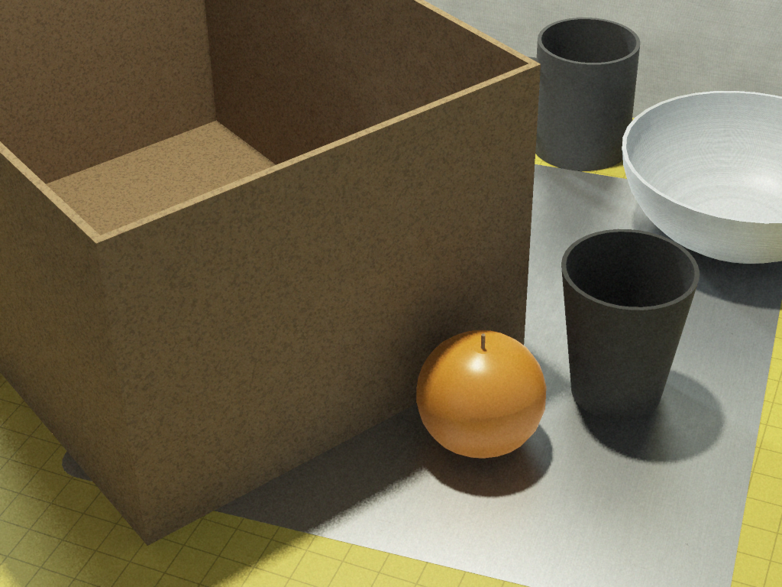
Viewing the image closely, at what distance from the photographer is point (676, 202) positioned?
0.993 metres

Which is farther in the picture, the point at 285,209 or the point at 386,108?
the point at 386,108

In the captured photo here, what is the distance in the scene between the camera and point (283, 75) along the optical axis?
1.096 meters

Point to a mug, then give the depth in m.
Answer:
(585, 92), 1.114 m

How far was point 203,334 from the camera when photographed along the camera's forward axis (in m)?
0.778

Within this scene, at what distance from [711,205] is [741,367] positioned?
193 millimetres

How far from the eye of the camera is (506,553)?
826 millimetres

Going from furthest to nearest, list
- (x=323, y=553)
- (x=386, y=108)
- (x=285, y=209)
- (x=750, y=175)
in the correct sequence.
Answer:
(x=750, y=175), (x=386, y=108), (x=323, y=553), (x=285, y=209)

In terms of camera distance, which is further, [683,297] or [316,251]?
[683,297]

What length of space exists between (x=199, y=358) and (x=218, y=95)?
46.7 cm

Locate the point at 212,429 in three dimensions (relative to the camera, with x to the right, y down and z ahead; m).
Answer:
(-0.104, 0.080, 0.821)

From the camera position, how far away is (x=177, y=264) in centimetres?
74.1

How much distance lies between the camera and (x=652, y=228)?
109.1cm

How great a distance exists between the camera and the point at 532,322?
1.000 meters

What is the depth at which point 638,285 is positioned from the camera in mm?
927

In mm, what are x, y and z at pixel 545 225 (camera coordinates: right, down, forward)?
(121, -53, 1096)

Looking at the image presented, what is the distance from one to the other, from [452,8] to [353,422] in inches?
30.03

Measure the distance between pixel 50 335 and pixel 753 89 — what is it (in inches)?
35.06
